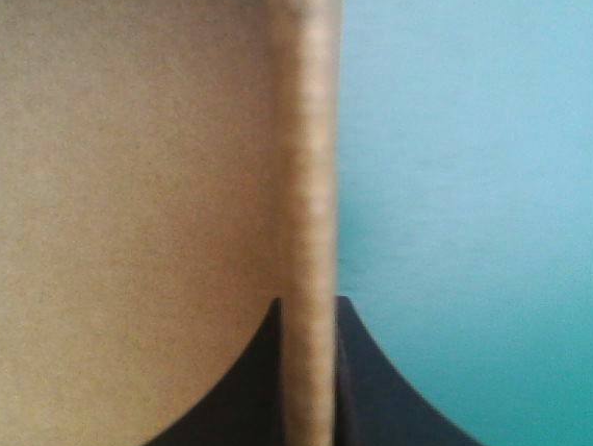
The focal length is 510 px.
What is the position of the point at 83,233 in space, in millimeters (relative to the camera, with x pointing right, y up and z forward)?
(-70, -4, 173)

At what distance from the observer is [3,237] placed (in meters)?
0.17

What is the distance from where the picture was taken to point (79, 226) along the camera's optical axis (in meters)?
0.17

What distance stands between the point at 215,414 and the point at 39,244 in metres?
0.13

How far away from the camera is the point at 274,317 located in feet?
0.35

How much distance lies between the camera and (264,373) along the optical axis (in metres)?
0.09

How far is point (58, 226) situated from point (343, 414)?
12.9cm

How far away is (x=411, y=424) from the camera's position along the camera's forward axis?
0.07 meters

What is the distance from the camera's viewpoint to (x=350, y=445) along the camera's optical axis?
6.9 centimetres

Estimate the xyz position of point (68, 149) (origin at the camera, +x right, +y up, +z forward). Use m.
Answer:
(-0.072, 0.023, 0.165)

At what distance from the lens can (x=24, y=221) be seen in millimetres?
172

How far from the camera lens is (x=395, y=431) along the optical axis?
0.230ft

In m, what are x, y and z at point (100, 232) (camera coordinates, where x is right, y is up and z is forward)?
(-0.065, -0.003, 0.173)

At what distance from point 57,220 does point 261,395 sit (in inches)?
4.75

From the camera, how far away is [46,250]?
0.17 m
